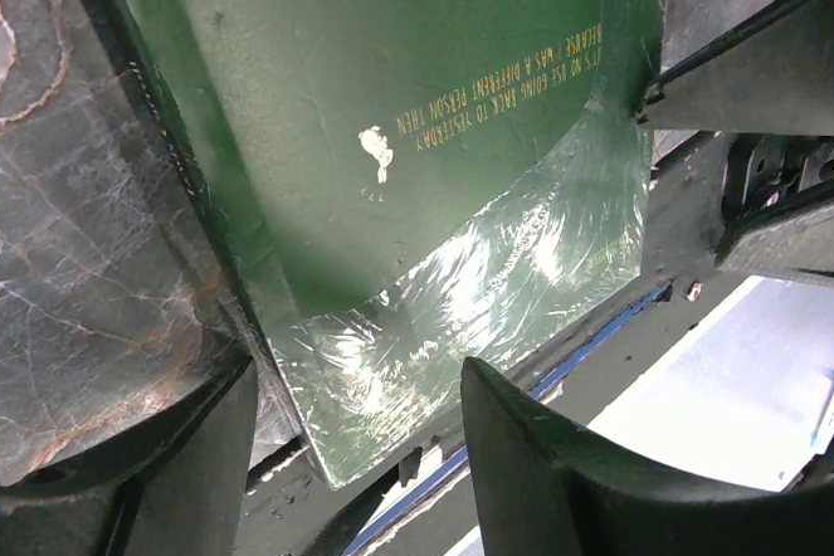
- How far ahead of your fingertips is the book located at <390, 189>, counting only the way the gripper faces?
- 2.6 centimeters along the approach axis.
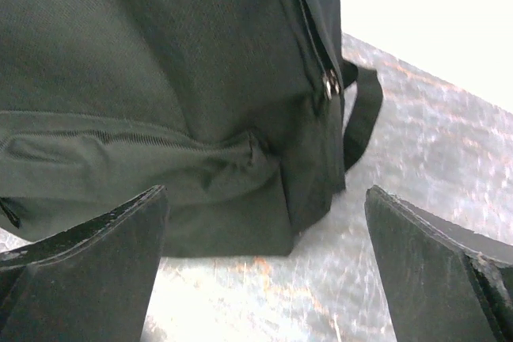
- How far ahead of your fingertips is the metal zip puller located at <328, 82>, counting only the way the gripper faces?
- 5.3 centimeters along the approach axis.
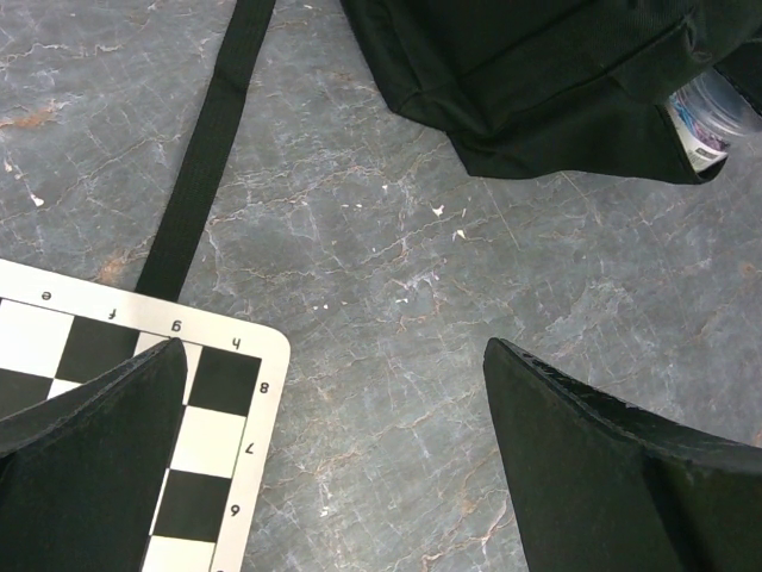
- How far ahead of your fingertips is the checkerboard located at <8, 346>, counting only the way the gripper faces?
- 7.3 centimeters along the approach axis.
